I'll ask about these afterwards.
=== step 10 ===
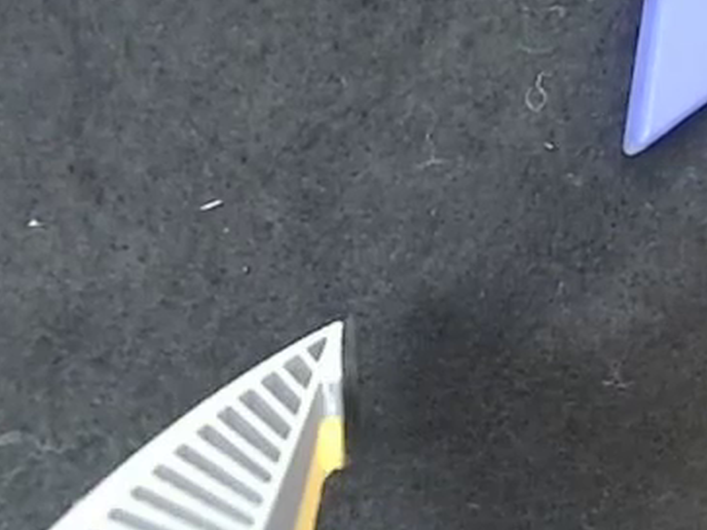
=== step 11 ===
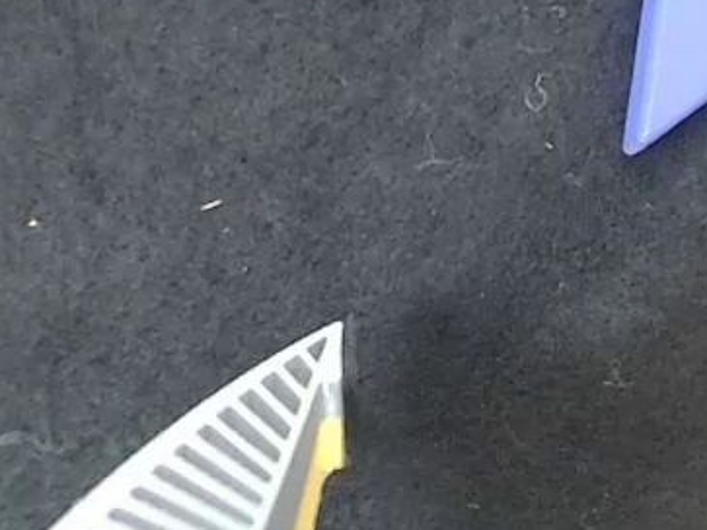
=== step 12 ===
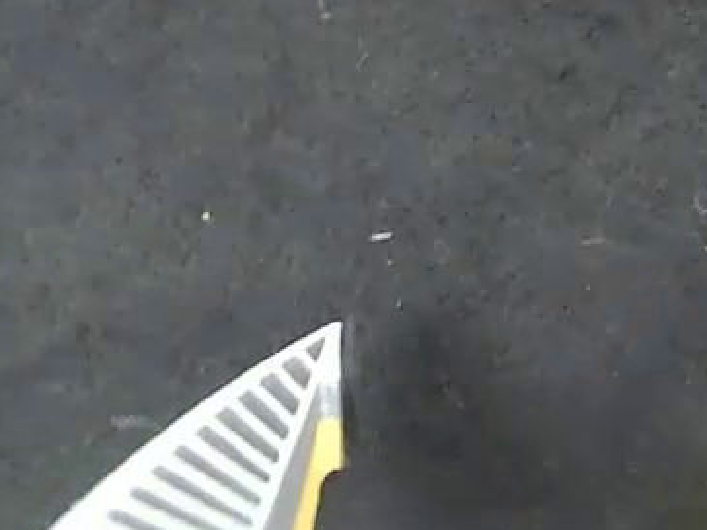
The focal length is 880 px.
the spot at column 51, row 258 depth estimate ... 0.142 metres.
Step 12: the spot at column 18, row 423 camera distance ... 0.144 metres.
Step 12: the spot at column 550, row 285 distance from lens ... 0.142 metres.
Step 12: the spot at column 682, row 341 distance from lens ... 0.143 metres.
